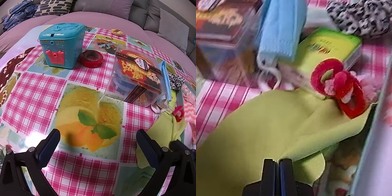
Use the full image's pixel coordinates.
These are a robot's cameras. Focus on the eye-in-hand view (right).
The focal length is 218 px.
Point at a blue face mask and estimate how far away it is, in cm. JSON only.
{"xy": [281, 18], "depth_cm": 15.8}
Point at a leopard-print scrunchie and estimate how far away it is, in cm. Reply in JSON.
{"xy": [365, 11], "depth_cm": 17.9}
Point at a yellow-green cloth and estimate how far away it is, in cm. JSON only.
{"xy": [267, 130], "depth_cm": 14.9}
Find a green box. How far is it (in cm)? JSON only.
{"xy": [326, 49], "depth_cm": 16.7}
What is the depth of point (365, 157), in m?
0.13
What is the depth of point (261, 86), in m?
0.18
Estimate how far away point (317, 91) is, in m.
0.15
